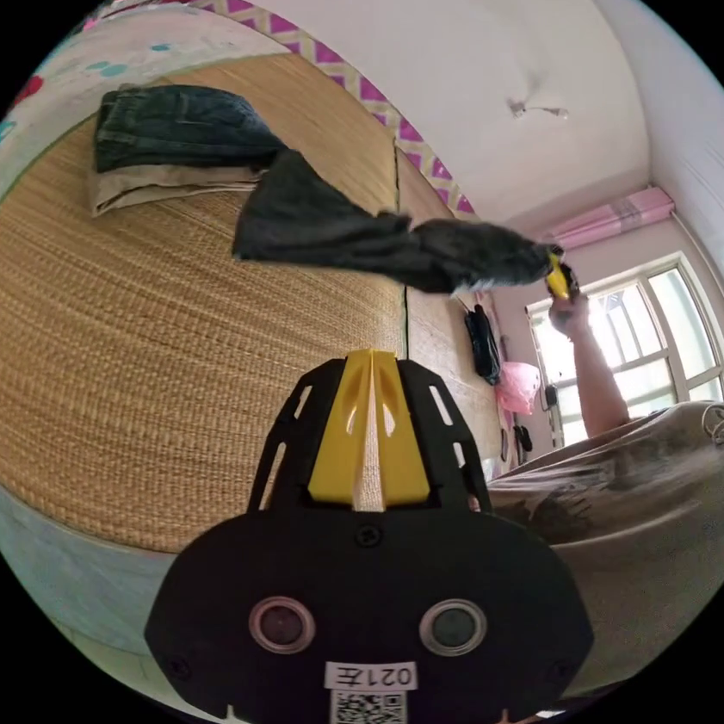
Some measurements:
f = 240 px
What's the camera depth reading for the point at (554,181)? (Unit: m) 1.24 meters
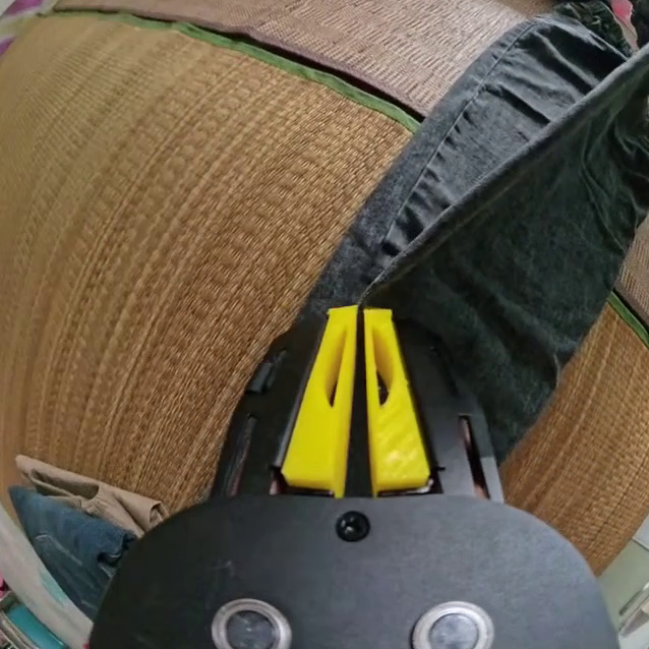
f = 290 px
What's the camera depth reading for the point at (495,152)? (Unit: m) 0.16 meters
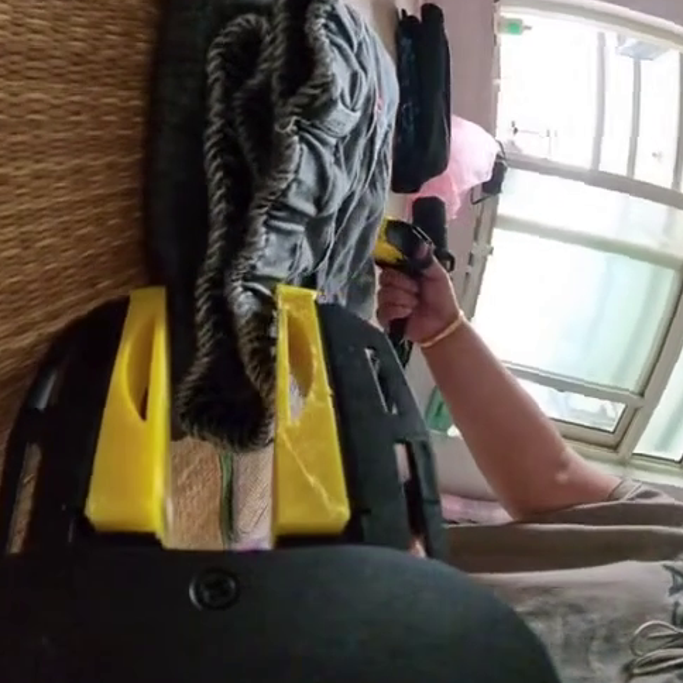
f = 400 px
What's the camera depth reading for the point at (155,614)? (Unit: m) 0.04 meters
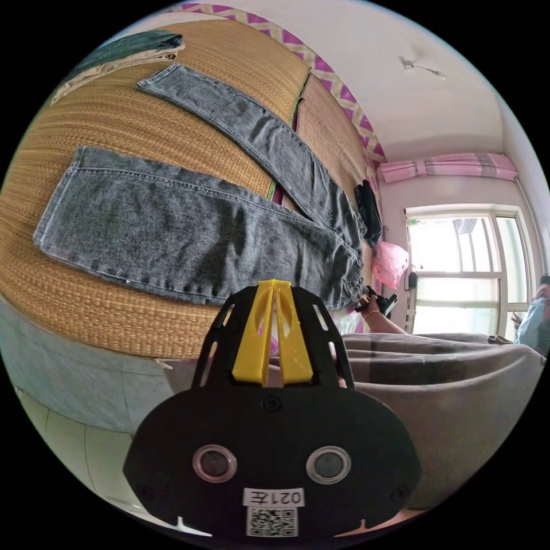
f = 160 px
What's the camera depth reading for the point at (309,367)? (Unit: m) 0.06 meters
